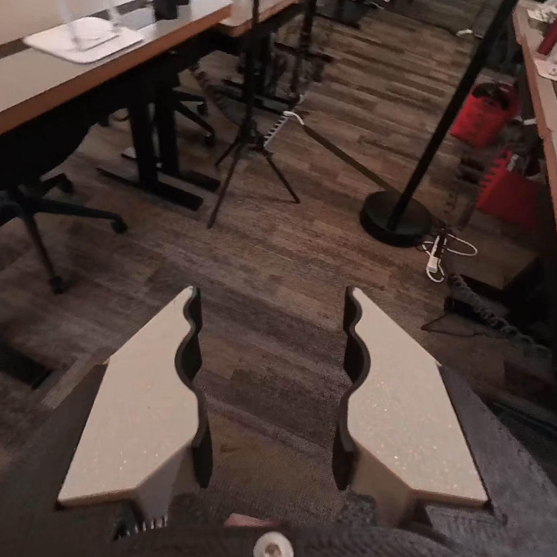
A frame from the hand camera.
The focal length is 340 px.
From the camera, how far is the spot at pixel (x=277, y=142) (metres)? approximately 2.31 metres
Does the gap between the lens and the spot at pixel (x=330, y=48) exceed 1.7 metres? Reply YES or NO. YES
Need depth of the spot at pixel (x=365, y=61) from the camera. (in metres) approximately 3.57 metres
From the camera, how far is the spot at pixel (x=6, y=245) (metres)? approximately 1.42 metres
Which is further off, the spot at pixel (x=191, y=459) or the spot at pixel (x=285, y=118)? the spot at pixel (x=285, y=118)
How far is the spot at pixel (x=534, y=467) from me, looking through this camera (metres)? approximately 0.06 metres
